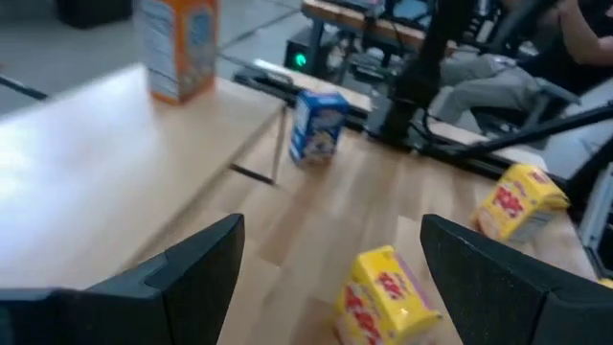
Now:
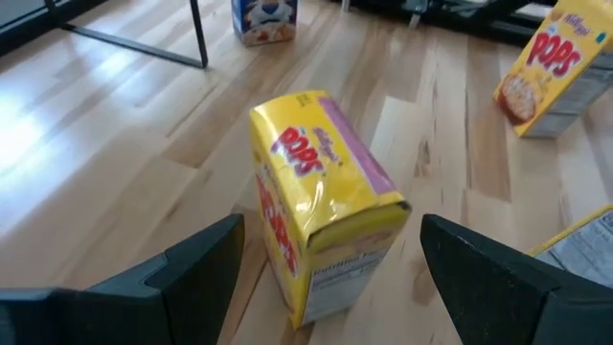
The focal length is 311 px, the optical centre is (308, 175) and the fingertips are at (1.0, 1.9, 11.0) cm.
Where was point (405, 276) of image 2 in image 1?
out of view
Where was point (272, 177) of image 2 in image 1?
[370, 294]
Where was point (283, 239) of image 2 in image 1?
[369, 327]
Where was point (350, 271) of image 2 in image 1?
out of view
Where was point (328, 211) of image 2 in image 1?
[409, 319]
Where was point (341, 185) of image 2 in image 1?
[412, 306]
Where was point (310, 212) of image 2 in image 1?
[401, 318]
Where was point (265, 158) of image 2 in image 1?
[366, 284]
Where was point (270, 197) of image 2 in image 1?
[360, 302]
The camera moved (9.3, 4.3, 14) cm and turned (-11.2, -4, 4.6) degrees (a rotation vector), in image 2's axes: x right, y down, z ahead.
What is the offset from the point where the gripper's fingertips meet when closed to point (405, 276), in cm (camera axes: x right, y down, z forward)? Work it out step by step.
Same point in image 1: out of view, so can't triangulate
Depth ≈ 22.3 cm
Right of the camera = (x - centre x) * depth / focal length = (405 - 308) * 22.3 / 311 = 7.0 cm
Down from the camera = (y - centre y) * depth / focal length = (276 - 175) * 22.3 / 311 = 7.2 cm
Offset = (right, down, depth) - fingertips = (7.0, 7.2, 22.3) - (1.0, 1.9, 11.0) = (6.0, 5.3, 11.3) cm
Between the fingers? no
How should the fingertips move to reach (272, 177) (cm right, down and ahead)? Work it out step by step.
Same point in image 1: (370, 294)
Lens distortion: small
With the camera's turn undone = (370, 294) rotated by (11.2, 4, -4.6) degrees = (396, 224)
Parallax in x = 396 - 272 = 124 px
Pixels from centre = 396 - 308 = 88 px
Depth = (focal length * move right - pixels from centre * move ahead) / parallax = (311 * 9.3 - 88 * 14) / 124 = (2892.3 - 1232) / 124 = 1660.3 / 124 = 13.4 cm
Right of the camera = (x - centre x) * depth / focal length = (272 - 308) * 13.4 / 311 = -1.6 cm
Down from the camera = (y - centre y) * depth / focal length = (177 - 175) * 13.4 / 311 = 0.1 cm
Offset = (right, down, depth) - fingertips = (-1.6, 0.1, 13.4) - (1.0, 1.9, 11.0) = (-2.6, -1.8, 2.4) cm
Between the fingers? no
